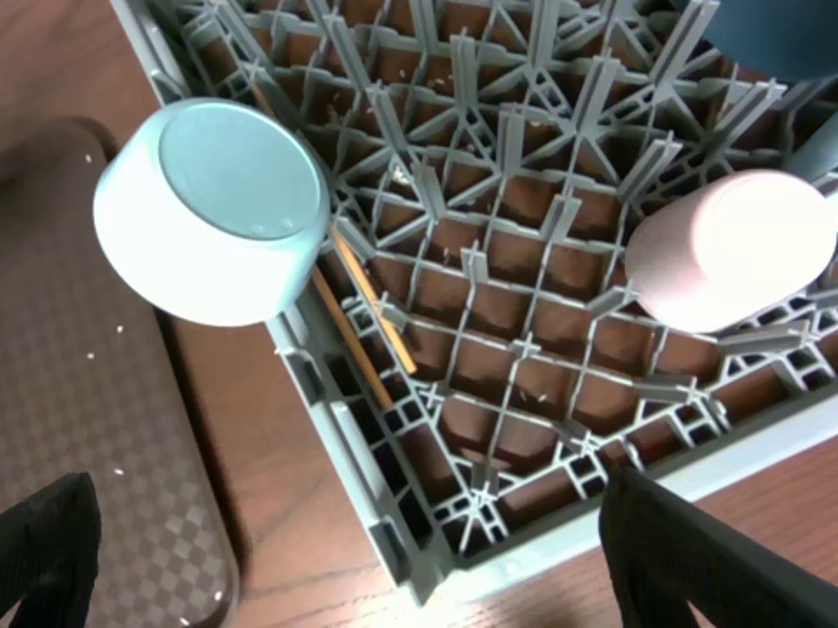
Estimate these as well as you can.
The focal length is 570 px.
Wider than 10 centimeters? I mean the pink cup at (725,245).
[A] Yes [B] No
B
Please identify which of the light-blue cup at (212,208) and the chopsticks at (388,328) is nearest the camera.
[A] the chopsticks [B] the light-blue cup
B
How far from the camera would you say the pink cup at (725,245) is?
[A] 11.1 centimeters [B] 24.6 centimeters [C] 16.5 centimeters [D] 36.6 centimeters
B
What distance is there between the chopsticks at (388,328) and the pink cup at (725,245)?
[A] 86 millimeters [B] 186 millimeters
B
